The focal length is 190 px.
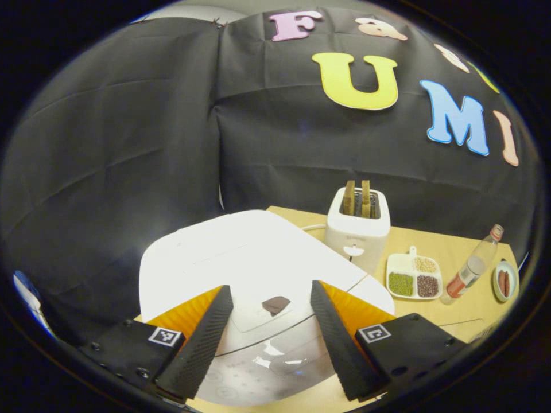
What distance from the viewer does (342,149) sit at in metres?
0.656

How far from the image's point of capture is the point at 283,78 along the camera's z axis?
612mm

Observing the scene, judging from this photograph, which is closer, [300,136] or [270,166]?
[300,136]

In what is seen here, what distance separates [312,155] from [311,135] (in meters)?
0.093

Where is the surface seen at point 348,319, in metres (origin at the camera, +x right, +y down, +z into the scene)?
(0.045, 0.078, 0.086)

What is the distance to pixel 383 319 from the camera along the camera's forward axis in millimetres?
77

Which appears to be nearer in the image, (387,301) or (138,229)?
(387,301)

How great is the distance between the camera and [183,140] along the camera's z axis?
2.419 feet

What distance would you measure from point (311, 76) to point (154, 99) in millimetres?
684

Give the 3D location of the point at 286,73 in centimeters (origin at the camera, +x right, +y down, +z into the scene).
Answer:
(5.4, -65.2, 59.4)

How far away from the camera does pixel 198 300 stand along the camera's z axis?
114 millimetres

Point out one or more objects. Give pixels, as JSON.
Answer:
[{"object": "bottle", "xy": [471, 267]}]

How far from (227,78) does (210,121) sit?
0.955 ft

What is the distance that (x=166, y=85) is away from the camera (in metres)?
0.553

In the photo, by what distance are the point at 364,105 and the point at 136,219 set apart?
1.057 m

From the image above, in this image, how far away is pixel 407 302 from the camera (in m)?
0.283

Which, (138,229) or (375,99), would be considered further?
(138,229)

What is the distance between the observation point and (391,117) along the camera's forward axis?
50.3 centimetres
